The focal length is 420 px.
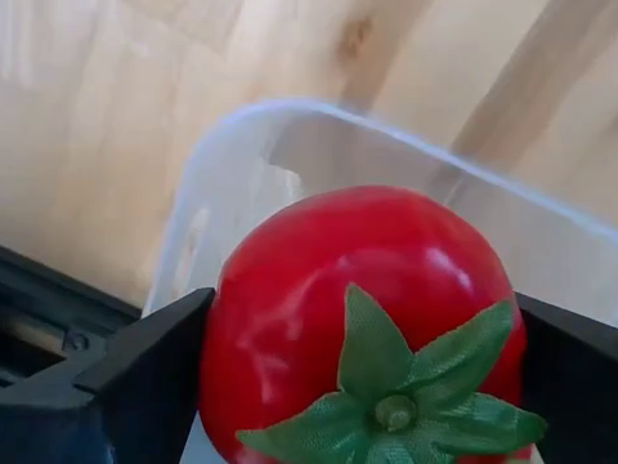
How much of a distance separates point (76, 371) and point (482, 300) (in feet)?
0.223

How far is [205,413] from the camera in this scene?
0.267ft

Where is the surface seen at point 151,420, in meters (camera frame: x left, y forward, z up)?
(0.028, 0.074, -0.034)

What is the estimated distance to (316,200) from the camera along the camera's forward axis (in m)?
0.092

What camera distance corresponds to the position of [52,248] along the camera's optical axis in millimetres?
200

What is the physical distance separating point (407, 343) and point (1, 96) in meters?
0.189

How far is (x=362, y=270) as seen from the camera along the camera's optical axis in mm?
73

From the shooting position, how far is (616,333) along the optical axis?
74mm

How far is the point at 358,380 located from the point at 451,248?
0.029 m

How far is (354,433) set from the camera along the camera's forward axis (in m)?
0.067

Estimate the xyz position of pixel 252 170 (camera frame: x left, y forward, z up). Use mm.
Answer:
(24, 175, 26)

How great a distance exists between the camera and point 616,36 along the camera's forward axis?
0.144 meters

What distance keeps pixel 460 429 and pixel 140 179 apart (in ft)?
0.524

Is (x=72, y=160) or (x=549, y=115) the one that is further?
(x=72, y=160)

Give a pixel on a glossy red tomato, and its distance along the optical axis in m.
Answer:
[362, 328], 0.066 m

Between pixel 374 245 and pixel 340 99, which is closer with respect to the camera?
pixel 374 245

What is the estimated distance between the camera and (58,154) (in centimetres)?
17.8

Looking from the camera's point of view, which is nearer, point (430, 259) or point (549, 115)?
point (430, 259)
